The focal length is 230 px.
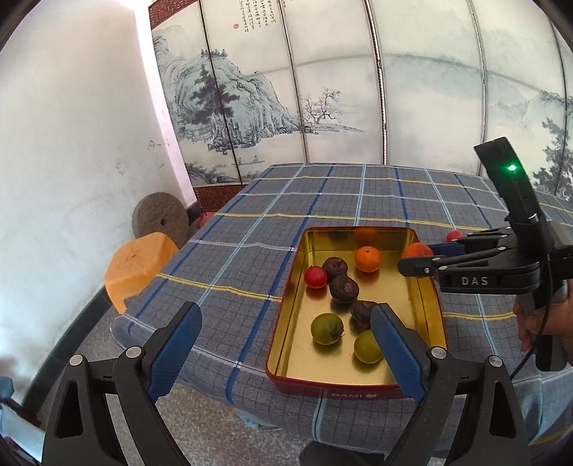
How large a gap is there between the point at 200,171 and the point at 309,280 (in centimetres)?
158.9

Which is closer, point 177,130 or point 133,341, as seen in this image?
point 133,341

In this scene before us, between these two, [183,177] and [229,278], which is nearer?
[229,278]

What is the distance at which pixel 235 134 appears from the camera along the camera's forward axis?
4.434ft

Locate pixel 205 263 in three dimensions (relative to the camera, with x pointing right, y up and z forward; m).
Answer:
(-0.151, -0.057, 0.403)

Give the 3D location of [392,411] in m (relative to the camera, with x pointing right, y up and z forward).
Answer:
(0.107, -0.176, 0.157)

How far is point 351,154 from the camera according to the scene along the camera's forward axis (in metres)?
1.079

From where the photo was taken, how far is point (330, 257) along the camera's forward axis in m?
0.330

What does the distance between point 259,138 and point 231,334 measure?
4.173 feet

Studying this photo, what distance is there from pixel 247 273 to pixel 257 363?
0.521 ft

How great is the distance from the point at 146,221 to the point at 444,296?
1.640 metres

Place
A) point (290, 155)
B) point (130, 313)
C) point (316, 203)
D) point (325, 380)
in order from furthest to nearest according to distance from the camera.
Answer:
point (290, 155) > point (316, 203) > point (130, 313) > point (325, 380)

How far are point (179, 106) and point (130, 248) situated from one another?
1.092 metres

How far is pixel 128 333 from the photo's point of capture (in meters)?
0.285

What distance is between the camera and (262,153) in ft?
4.531

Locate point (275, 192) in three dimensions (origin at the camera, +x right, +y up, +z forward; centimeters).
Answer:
(-3.0, 10.9, 61.0)

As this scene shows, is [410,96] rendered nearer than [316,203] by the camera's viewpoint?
No

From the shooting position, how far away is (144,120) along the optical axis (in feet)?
4.258

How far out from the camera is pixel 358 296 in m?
0.291

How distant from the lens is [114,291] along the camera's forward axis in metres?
0.674

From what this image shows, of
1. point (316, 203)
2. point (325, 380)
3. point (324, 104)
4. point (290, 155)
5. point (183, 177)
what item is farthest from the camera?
point (183, 177)

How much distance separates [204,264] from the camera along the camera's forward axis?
401mm

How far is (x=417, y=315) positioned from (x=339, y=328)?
112 mm
